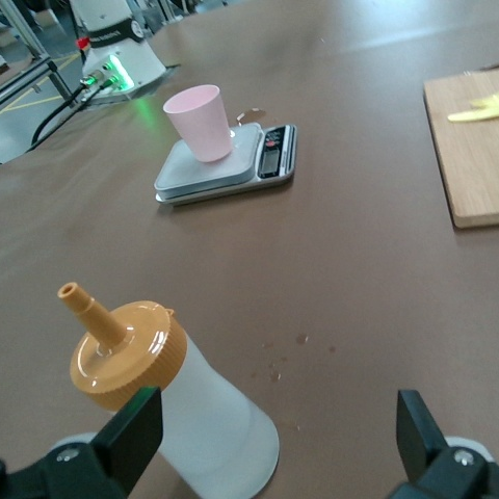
How far forward along the approach axis does the orange cap at (121, 353) sit relative to the gripper's fingertips, in centimetres? Number only.
3
Distance from the end of the fingers to the bottle at (209, 416), please. [centimetres] Number only.
8
Tell me the along-axis distance from the gripper's tips to the scale at (219, 178). [centimetres] Number only.
39
hmm, the cup at (201, 122)... left of my hand or right?
left
To center the orange cap at (121, 353) on the gripper's axis, what sideways and vertical motion is required, in centimetres?
left 8, up 1
